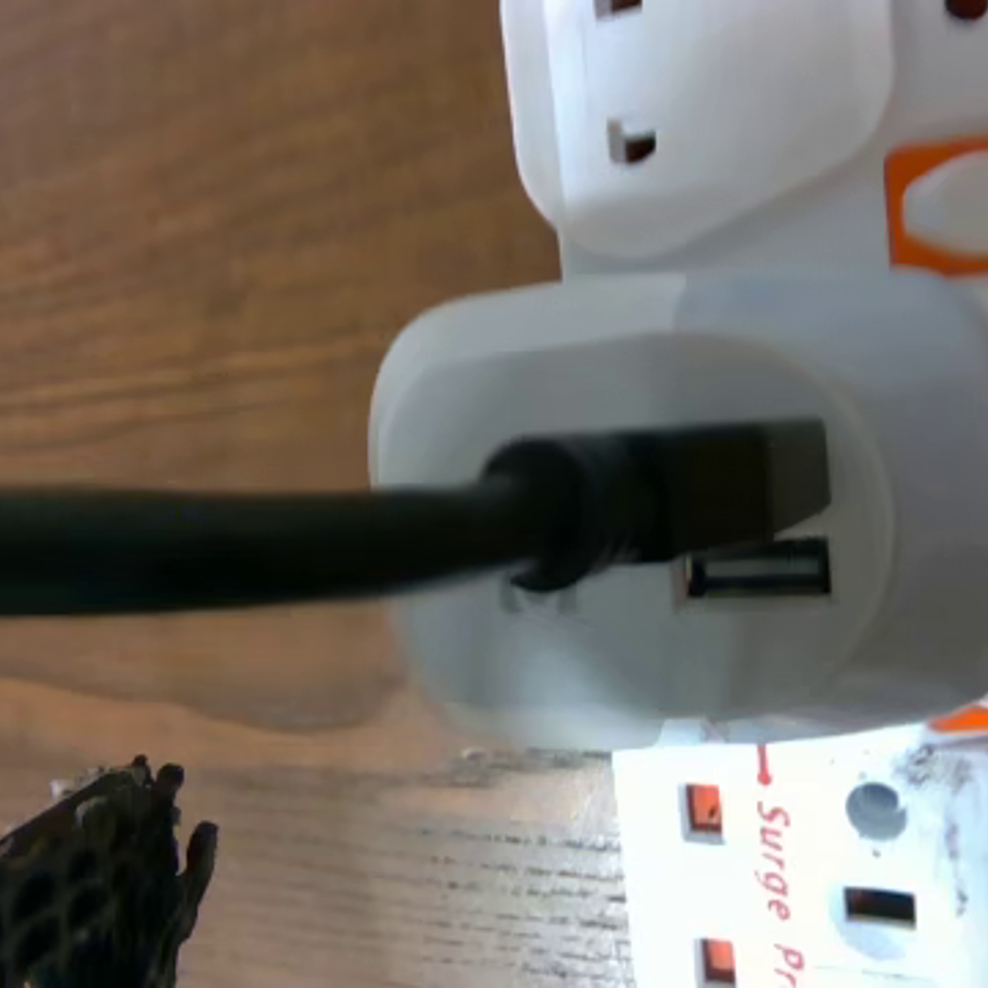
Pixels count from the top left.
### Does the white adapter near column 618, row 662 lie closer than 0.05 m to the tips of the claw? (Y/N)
Y.

